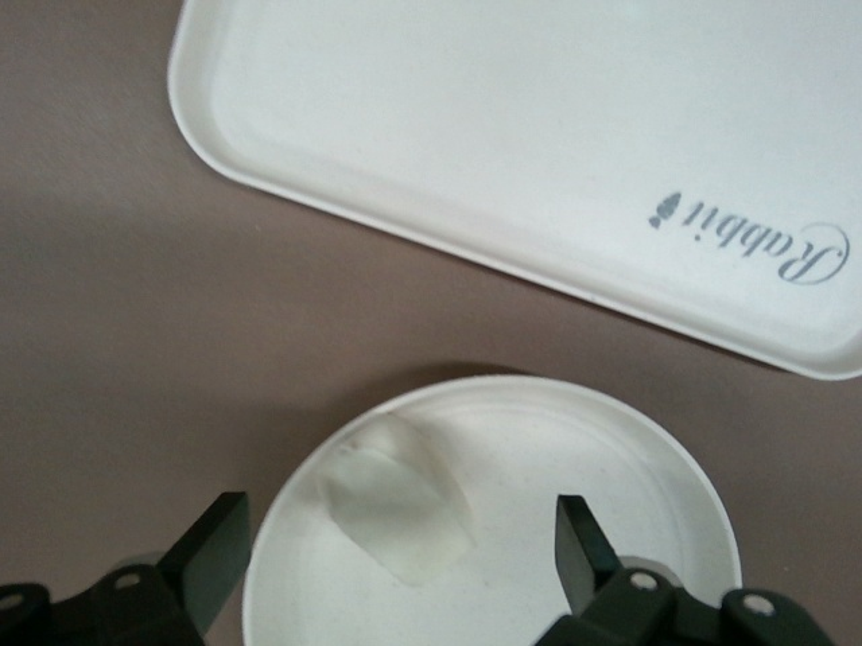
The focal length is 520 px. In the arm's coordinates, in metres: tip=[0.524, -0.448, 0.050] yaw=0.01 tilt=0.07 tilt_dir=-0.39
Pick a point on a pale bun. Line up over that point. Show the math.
Pale bun: at (404, 509)
Spot straight below the gripper: (402, 481)
Error right in the image ≈ 0.001 m
Error up in the image ≈ -0.012 m
Image right, in the arm's axes = (cos(yaw), sin(yaw)) = (cos(0.01), sin(0.01)) = (1.000, 0.010)
Image up, in the arm's axes = (-sin(yaw), cos(yaw)) = (-0.010, 1.000)
Move = error right · image right + error up · image up = 0.001 · (1.000, 0.010) + (-0.012) · (-0.010, 1.000) = (0.001, -0.012) m
New position = tip + move = (0.524, -0.448) + (0.001, -0.012) = (0.525, -0.460) m
Length of the move = √(0.001² + (-0.012)²) = 0.012 m
Lined up already (within 0.02 m)? 0.012 < 0.02, so yes
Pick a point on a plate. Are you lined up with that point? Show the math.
Plate: at (618, 485)
Spot straight below the gripper: (402, 481)
Error right in the image ≈ 0.092 m
Error up in the image ≈ -0.013 m
Image right, in the arm's axes = (cos(yaw), sin(yaw)) = (cos(0.01), sin(0.01)) = (1.000, 0.010)
Image up, in the arm's axes = (-sin(yaw), cos(yaw)) = (-0.010, 1.000)
Move = error right · image right + error up · image up = 0.092 · (1.000, 0.010) + (-0.013) · (-0.010, 1.000) = (0.092, -0.012) m
New position = tip + move = (0.524, -0.448) + (0.092, -0.012) = (0.616, -0.460) m
Length of the move = √(0.092² + (-0.012)²) = 0.093 m
Lined up (within 0.02 m)? 0.093 ≥ 0.02, so no
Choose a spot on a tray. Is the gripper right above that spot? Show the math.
Tray: at (539, 148)
Spot straight below the gripper: (402, 481)
Error right in the image ≈ 0.056 m
Error up in the image ≈ 0.126 m
Image right, in the arm's axes = (cos(yaw), sin(yaw)) = (cos(0.01), sin(0.01)) = (1.000, 0.010)
Image up, in the arm's axes = (-sin(yaw), cos(yaw)) = (-0.010, 1.000)
Move = error right · image right + error up · image up = 0.056 · (1.000, 0.010) + 0.126 · (-0.010, 1.000) = (0.055, 0.127) m
New position = tip + move = (0.524, -0.448) + (0.055, 0.127) = (0.579, -0.321) m
Length of the move = √(0.055² + 0.127²) = 0.138 m
Lined up (within 0.02 m)? 0.138 ≥ 0.02, so no
